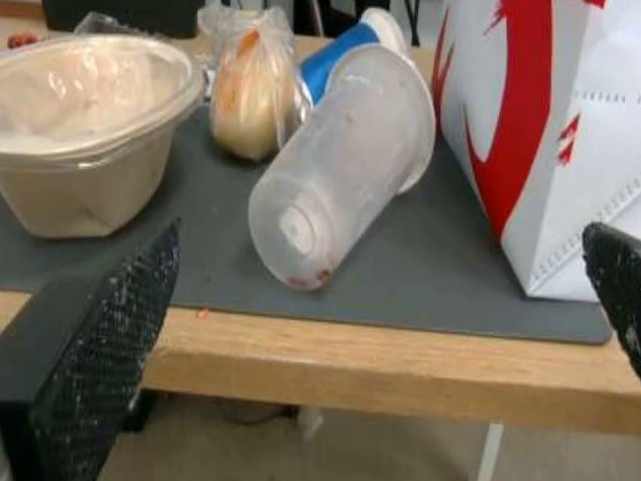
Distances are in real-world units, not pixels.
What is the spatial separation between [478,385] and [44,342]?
199 millimetres

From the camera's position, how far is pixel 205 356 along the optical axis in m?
0.244

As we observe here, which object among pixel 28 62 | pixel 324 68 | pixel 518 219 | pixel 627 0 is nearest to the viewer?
pixel 627 0

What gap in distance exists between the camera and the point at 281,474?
117.2 cm

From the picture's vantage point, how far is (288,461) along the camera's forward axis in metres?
1.199

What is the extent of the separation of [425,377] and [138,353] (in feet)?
0.536

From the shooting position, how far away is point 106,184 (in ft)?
0.955

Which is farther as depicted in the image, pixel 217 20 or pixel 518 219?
pixel 217 20

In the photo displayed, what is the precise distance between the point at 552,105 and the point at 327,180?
0.127 meters

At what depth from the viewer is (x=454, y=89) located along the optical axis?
0.402 meters

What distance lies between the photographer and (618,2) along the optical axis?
22.7 cm

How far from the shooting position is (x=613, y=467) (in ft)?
4.041

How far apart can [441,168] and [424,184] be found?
0.115ft

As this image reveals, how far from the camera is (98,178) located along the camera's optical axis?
0.933 ft

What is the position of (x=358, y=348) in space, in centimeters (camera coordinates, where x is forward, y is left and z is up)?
(24.9, -2.0, -4.1)

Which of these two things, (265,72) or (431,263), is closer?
(431,263)

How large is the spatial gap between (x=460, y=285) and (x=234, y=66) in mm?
240

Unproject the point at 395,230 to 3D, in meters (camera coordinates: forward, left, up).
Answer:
(0.339, -0.053, 0.006)

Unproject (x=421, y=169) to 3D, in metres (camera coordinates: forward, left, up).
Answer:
(0.355, -0.075, 0.040)

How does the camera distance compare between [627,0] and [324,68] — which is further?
[324,68]

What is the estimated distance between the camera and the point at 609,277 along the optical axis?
108mm

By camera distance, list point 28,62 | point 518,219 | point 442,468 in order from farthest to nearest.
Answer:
point 442,468
point 28,62
point 518,219

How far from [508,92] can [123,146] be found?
9.28 inches
